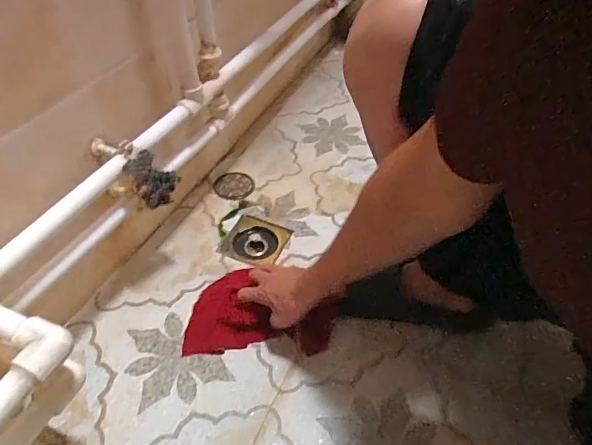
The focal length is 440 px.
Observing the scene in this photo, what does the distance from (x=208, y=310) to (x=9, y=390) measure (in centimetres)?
32.4

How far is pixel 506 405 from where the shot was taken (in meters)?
0.532

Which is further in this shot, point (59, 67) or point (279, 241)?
point (279, 241)

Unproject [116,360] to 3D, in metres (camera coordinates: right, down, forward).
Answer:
(-0.247, 0.191, 0.611)

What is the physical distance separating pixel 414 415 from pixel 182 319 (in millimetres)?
349

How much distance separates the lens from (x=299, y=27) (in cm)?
95.6

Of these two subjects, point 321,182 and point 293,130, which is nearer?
point 321,182

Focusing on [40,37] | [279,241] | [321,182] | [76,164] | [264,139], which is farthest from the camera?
[264,139]

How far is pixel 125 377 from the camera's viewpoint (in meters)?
0.596

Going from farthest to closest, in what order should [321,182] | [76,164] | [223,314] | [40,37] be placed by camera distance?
[321,182]
[223,314]
[76,164]
[40,37]

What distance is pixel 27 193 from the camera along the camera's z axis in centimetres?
52.0

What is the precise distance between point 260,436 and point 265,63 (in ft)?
2.274

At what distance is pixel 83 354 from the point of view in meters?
0.616

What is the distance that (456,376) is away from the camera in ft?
1.874

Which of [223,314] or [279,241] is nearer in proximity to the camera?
[223,314]

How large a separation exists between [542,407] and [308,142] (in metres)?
0.658

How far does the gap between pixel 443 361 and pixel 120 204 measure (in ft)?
1.598

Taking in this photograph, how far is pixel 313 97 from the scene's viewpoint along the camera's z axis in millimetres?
1083

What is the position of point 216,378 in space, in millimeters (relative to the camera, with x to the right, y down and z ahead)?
(-107, 210, 599)

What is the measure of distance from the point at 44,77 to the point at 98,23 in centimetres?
9.7

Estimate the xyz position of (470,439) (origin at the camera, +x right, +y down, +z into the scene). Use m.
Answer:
(0.207, 0.257, 0.526)

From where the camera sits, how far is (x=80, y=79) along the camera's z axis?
0.544 metres

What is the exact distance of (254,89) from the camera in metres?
0.837
